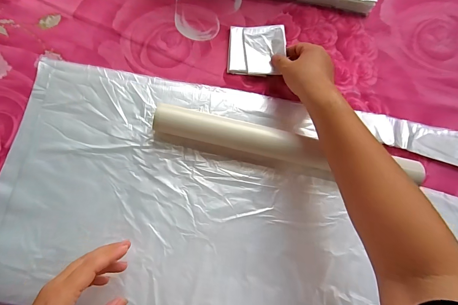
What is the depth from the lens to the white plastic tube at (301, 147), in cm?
36.9
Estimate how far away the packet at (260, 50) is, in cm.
42.9
